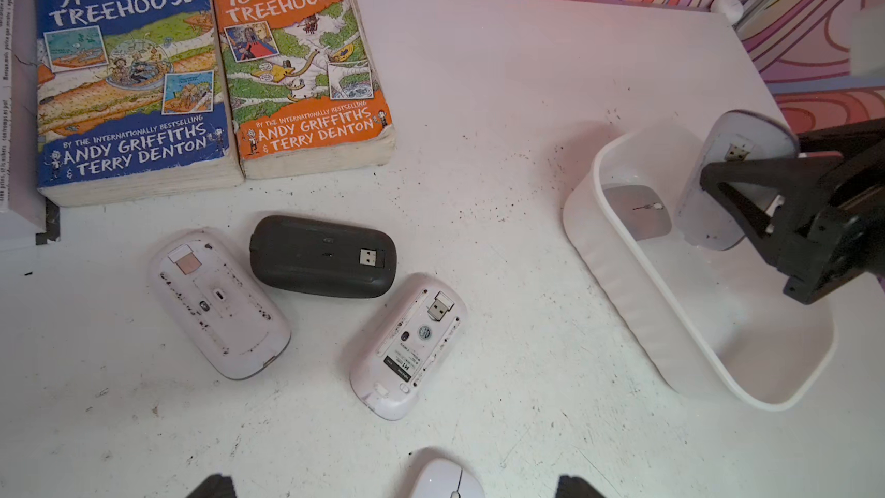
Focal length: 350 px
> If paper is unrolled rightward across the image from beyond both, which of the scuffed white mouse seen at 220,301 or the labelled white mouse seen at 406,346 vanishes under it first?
the scuffed white mouse
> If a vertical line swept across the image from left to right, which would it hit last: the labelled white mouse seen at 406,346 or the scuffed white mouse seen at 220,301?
the labelled white mouse
